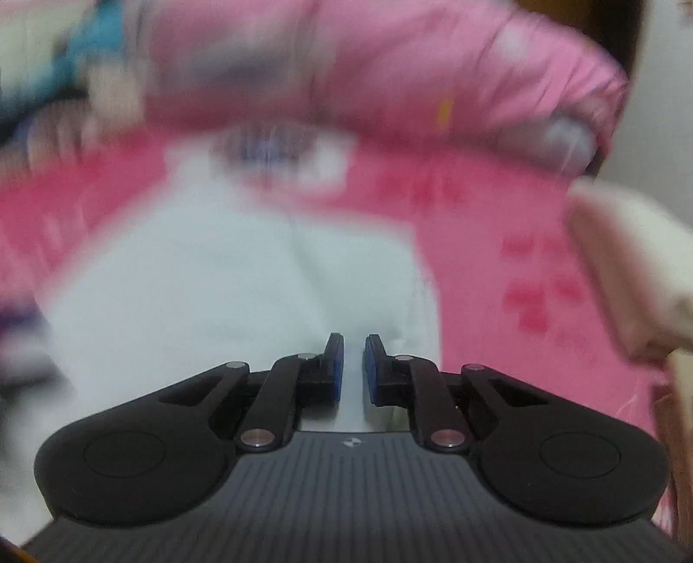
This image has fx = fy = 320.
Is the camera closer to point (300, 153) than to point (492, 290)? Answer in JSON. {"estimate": false}
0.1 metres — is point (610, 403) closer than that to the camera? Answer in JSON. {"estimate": false}
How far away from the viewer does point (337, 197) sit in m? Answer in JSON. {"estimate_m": 0.369}
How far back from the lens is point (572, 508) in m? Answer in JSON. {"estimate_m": 0.032}
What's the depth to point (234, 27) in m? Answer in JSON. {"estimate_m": 0.334}
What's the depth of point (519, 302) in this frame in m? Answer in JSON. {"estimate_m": 0.282}
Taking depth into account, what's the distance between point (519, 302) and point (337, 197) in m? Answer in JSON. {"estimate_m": 0.230}
